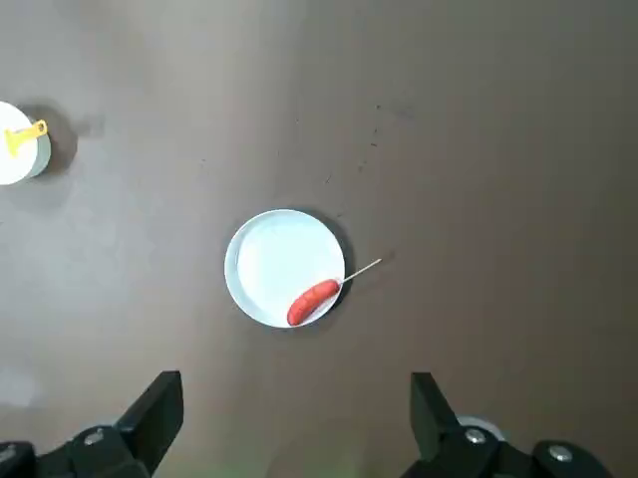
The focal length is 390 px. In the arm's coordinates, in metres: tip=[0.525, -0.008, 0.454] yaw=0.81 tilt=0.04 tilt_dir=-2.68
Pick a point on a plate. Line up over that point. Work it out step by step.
Plate: pixel (284, 251)
Going straight down, the gripper lands at: (325, 247)
Gap right in the picture ≈ -0.064 m
Gap up in the picture ≈ -0.007 m
Picture right, in the arm's axes = (cos(yaw), sin(yaw)) = (cos(0.81), sin(0.81)) = (0.689, 0.724)
Picture up, in the arm's axes = (-sin(yaw), cos(yaw)) = (-0.724, 0.689)
Move = gap right * picture right + gap up * picture up = -0.064 * (0.689, 0.724) + (-0.007) * (-0.724, 0.689) = (-0.039, -0.051) m
Goal = tip + move = (0.525, -0.008) + (-0.039, -0.051) = (0.486, -0.059) m
Length of the move = sqrt((-0.039)^2 + (-0.051)^2) = 0.064 m
Lined up before moving (within 0.02 m)? 0.064 >= 0.02, so no
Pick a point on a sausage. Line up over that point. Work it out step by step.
Sausage: pixel (320, 293)
Going straight down, the gripper lands at: (325, 247)
Gap right in the picture ≈ -0.009 m
Gap up in the picture ≈ -0.068 m
Picture right, in the arm's axes = (cos(yaw), sin(yaw)) = (cos(0.81), sin(0.81)) = (0.689, 0.724)
Picture up, in the arm's axes = (-sin(yaw), cos(yaw)) = (-0.724, 0.689)
Move = gap right * picture right + gap up * picture up = -0.009 * (0.689, 0.724) + (-0.068) * (-0.724, 0.689) = (0.043, -0.053) m
Goal = tip + move = (0.525, -0.008) + (0.043, -0.053) = (0.568, -0.061) m
Length of the move = sqrt(0.043^2 + (-0.053)^2) = 0.068 m
Lined up before moving (within 0.02 m)? 0.068 >= 0.02, so no
